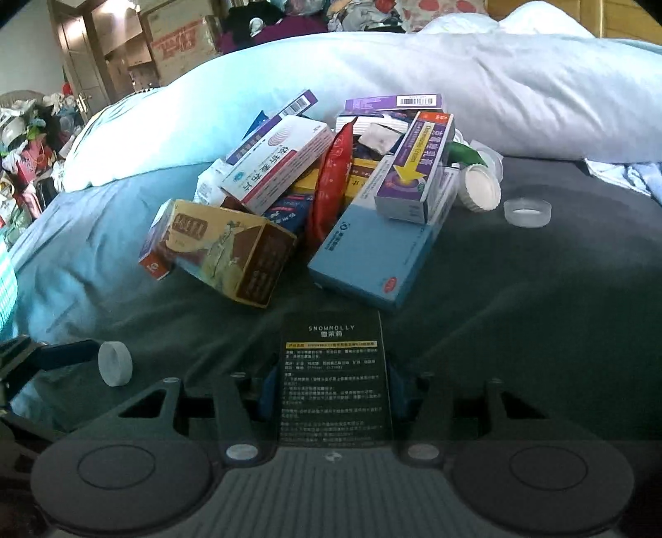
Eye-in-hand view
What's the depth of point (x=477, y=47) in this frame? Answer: Approximately 27.6 centimeters
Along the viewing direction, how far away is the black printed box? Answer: Approximately 10.0 centimeters
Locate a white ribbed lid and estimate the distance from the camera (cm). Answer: (x=480, y=186), 20.7 centimeters
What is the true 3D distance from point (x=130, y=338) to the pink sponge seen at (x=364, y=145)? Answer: Not visible
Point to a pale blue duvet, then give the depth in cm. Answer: (x=455, y=83), 26.1 centimeters
